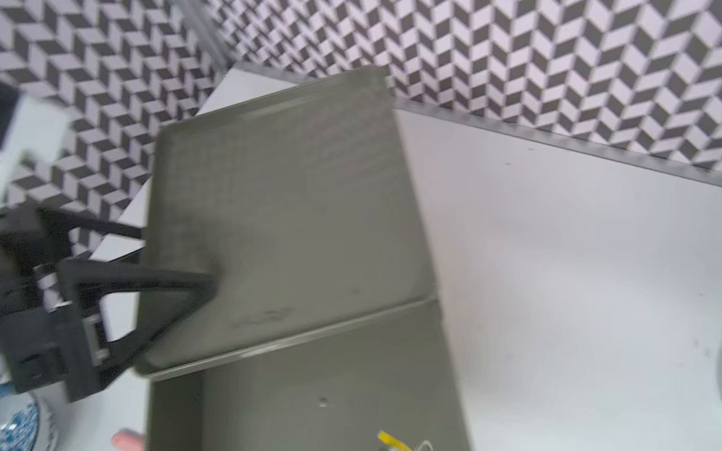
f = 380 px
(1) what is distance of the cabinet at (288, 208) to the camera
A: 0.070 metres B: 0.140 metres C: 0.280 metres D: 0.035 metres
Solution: C: 0.280 metres
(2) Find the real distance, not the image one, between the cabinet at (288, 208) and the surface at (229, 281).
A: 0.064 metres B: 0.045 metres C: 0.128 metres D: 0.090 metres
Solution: A: 0.064 metres
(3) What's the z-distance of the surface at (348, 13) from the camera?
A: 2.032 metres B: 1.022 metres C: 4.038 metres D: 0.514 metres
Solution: D: 0.514 metres
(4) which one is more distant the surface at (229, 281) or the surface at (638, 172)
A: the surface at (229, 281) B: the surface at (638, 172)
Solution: B: the surface at (638, 172)
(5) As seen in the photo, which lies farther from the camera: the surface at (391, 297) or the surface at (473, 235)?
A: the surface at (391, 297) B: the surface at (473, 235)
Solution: B: the surface at (473, 235)
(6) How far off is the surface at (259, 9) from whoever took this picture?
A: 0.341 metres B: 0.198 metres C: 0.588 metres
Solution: C: 0.588 metres
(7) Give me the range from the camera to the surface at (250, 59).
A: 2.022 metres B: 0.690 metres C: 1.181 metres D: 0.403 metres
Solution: B: 0.690 metres
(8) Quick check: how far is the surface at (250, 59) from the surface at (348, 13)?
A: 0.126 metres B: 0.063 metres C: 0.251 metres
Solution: C: 0.251 metres
